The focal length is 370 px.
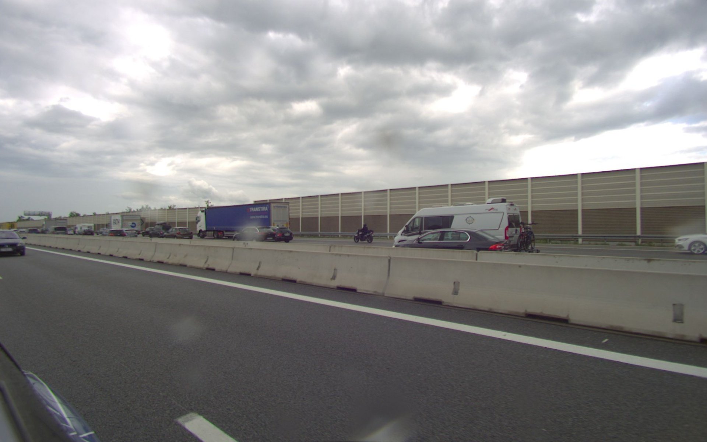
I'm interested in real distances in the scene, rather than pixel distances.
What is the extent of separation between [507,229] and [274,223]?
26527mm

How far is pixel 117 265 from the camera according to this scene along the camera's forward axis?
14678mm

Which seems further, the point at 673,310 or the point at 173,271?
the point at 173,271

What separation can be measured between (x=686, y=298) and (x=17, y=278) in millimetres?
15712

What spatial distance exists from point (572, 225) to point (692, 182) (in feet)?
26.8

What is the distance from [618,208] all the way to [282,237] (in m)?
27.7

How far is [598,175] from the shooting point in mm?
30708

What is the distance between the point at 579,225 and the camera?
103 feet

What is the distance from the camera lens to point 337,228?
5007cm

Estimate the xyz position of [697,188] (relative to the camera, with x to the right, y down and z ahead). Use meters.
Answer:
(25.01, -2.15, 26.32)

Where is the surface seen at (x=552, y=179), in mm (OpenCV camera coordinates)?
(18377, -3524, 33089)

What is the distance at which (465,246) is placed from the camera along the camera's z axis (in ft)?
43.0

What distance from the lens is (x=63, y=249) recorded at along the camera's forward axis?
25.5 meters

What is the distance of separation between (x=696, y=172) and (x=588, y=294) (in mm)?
30535

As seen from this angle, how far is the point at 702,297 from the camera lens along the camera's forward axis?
4.50 metres

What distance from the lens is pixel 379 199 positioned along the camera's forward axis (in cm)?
4567

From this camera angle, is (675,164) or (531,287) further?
(675,164)

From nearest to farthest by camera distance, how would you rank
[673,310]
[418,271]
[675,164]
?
[673,310] → [418,271] → [675,164]

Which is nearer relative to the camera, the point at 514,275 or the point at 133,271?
the point at 514,275

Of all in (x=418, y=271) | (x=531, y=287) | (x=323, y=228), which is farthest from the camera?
(x=323, y=228)

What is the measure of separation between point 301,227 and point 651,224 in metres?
40.2

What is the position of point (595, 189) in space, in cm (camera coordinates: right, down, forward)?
(2076, -247, 3082)

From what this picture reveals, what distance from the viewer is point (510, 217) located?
15950 millimetres
